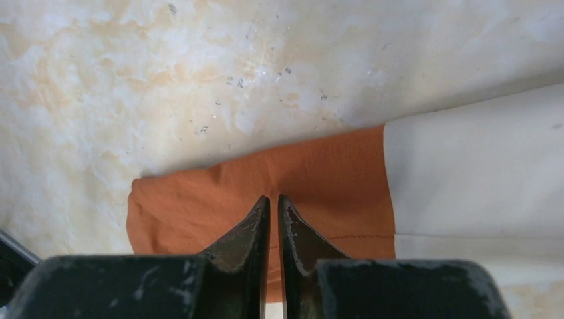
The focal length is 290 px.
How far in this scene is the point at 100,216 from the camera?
25.1cm

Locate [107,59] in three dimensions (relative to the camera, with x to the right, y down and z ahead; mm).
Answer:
(-117, -68, 191)

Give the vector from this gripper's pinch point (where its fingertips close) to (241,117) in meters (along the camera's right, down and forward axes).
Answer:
(-0.019, -0.045, 0.012)

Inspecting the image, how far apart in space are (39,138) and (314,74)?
0.263 meters

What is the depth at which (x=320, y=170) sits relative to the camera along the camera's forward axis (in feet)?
0.462

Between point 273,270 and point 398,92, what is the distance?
12.2 cm

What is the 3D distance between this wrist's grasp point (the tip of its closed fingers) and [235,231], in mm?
54

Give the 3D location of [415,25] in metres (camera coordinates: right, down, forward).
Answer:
(0.053, -0.055, 0.114)

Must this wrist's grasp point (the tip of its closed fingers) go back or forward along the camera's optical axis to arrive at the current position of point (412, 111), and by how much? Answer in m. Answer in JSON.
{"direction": "back", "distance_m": 0.025}

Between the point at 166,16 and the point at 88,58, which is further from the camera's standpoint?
the point at 88,58

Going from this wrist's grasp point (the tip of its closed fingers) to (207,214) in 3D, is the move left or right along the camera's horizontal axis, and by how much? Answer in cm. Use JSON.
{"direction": "left", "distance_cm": 4.3}

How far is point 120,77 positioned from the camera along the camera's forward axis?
191mm

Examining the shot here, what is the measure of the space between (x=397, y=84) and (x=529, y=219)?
0.075 m

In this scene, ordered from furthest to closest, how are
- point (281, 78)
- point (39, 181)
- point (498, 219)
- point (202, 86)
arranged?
point (39, 181) > point (202, 86) > point (281, 78) > point (498, 219)

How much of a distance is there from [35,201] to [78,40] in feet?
0.639

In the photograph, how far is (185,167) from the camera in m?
0.189

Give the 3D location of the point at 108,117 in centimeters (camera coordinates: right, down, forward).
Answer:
(-12.6, -3.2, 20.7)

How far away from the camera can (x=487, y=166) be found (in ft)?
0.371

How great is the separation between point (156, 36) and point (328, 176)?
0.130 metres

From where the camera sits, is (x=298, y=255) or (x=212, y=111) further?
(x=212, y=111)

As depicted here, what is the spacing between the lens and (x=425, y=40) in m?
0.114

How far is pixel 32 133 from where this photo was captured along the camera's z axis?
258mm

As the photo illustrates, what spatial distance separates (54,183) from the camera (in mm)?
267

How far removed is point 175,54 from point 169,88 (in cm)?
2.1

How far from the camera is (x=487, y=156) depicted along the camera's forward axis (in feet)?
0.367

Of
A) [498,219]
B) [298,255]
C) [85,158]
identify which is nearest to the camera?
[298,255]

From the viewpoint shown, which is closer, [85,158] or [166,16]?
[166,16]
